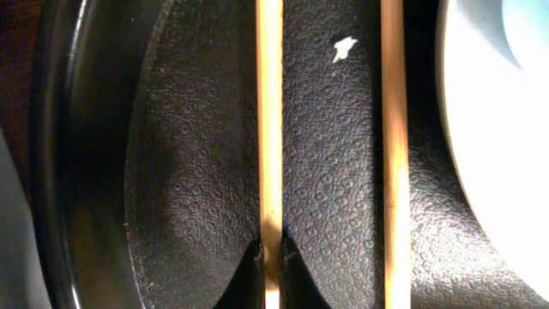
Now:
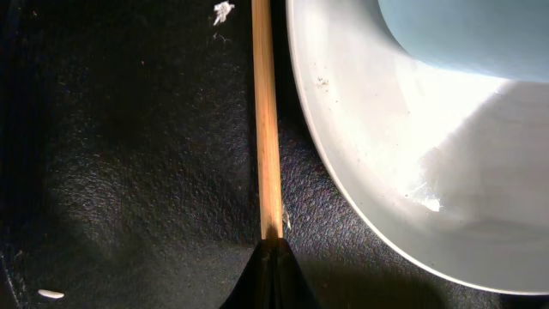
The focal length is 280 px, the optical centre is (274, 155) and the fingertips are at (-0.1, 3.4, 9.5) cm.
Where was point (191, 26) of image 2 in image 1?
[309, 65]
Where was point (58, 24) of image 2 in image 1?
[182, 77]
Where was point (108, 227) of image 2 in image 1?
[210, 244]
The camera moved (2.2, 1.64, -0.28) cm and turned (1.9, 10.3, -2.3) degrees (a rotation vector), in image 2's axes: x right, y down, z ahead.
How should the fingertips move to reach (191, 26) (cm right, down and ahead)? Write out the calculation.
Same point in image 1: (309, 65)
Lens distortion: small
Corrected for the turn = (309, 65) rotated by (-1.9, -10.3, 2.3) degrees = (262, 76)
Parallax in x = 262 - 191 = 71 px
Pixels from centre = 262 - 274 = -12 px
Depth = (focal length * move right - pixels from centre * move ahead) / parallax = (280 * 2.2 - (-12) * (-0.28)) / 71 = (616 - 3.36) / 71 = 612.64 / 71 = 8.6 cm
Right of the camera = (x - centre x) * depth / focal length = (191 - 274) * 8.6 / 280 = -2.5 cm
Down from the camera = (y - centre y) * depth / focal length = (26 - 155) * 8.6 / 280 = -4.0 cm
From the fingertips = (right, down, depth) - fingertips = (-2.5, -4.0, 8.6) - (-0.1, 3.4, 9.5) = (-2.4, -7.4, -0.9) cm
Between the fingers? no
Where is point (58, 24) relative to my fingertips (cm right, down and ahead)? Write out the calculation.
Same point in image 1: (182, 77)
Lens distortion: small
Corrected for the turn = (182, 77) rotated by (-1.9, -10.3, 2.3) degrees = (127, 76)
Parallax in x = 127 - 58 = 69 px
Pixels from centre = 127 - 274 = -147 px
Depth = (focal length * move right - pixels from centre * move ahead) / parallax = (280 * 2.2 - (-147) * (-0.28)) / 69 = (616 - 41.16) / 69 = 574.84 / 69 = 8.3 cm
Right of the camera = (x - centre x) * depth / focal length = (58 - 274) * 8.3 / 280 = -6.4 cm
Down from the camera = (y - centre y) * depth / focal length = (24 - 155) * 8.3 / 280 = -3.9 cm
From the fingertips = (right, down, depth) - fingertips = (-6.4, -3.9, 8.3) - (-0.1, 3.4, 9.5) = (-6.3, -7.3, -1.2) cm
Between the fingers? no
